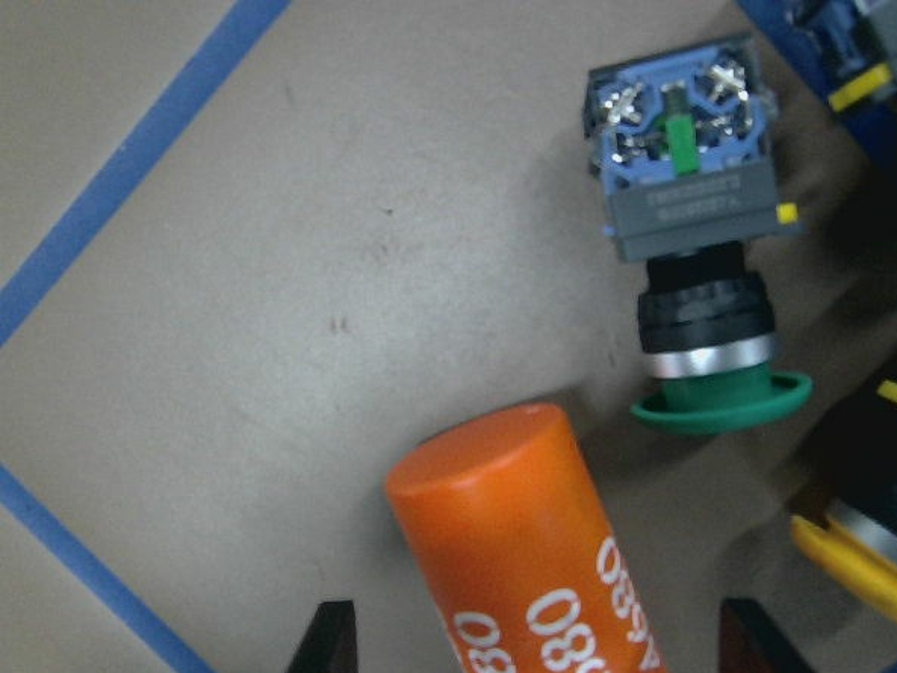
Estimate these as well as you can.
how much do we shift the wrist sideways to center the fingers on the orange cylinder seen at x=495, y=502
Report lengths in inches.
0.4in left
